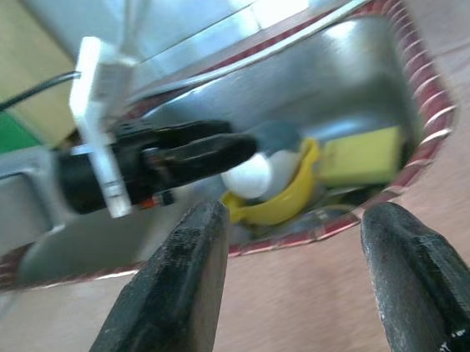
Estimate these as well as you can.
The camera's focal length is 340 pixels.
**Question:** Is the sponge on the right-hand or left-hand side of the yellow bowl near (285, 206) in this picture?
**Answer:** right

**Question:** If the gripper fingers can only open to 0.06 m, is the sponge narrow enough to fit between them?
**Answer:** no

